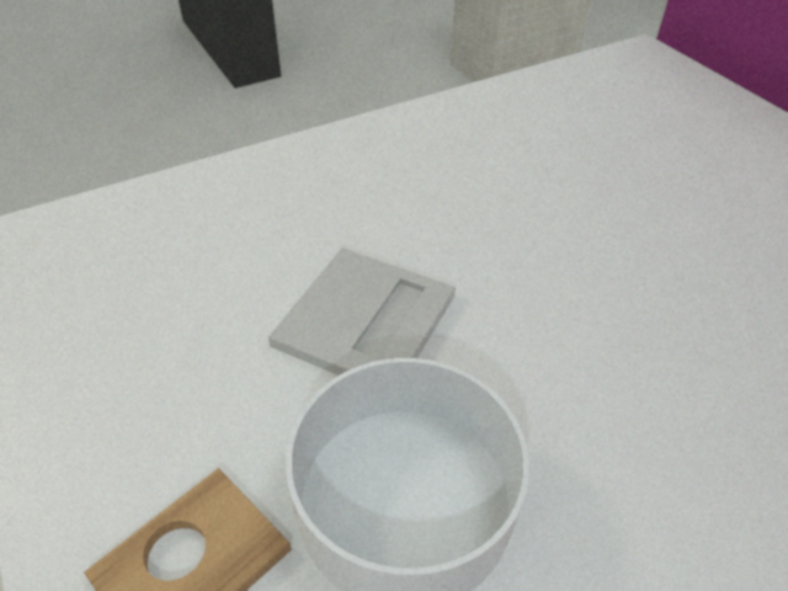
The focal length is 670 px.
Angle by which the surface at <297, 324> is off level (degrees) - 0 deg
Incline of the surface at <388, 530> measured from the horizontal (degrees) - 0 deg
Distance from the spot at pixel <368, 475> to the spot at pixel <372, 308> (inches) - 4.6 inches
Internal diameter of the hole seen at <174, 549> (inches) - 1.2 inches
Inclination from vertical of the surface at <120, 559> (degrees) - 90 deg
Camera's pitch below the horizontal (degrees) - 46 deg
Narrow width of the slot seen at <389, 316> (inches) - 0.8 inches
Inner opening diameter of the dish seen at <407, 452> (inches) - 4.4 inches
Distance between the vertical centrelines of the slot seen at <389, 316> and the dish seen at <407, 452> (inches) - 4.9 inches
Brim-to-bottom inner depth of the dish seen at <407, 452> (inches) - 1.8 inches
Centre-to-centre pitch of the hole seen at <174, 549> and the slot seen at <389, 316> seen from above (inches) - 7.4 inches
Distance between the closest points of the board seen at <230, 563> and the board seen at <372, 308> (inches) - 3.5 inches
